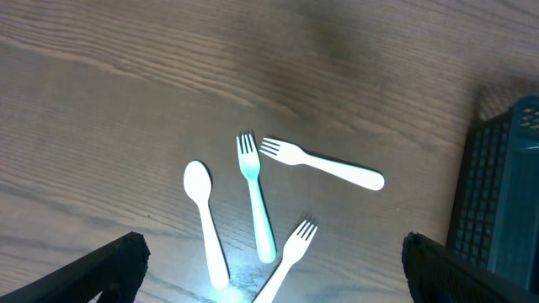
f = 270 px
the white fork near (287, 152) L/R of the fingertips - right
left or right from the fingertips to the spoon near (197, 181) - left
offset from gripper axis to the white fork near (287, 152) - 20 mm to the right, 83 mm down
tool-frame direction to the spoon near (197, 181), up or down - down
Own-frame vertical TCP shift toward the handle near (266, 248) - down
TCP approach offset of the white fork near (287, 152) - 243 mm
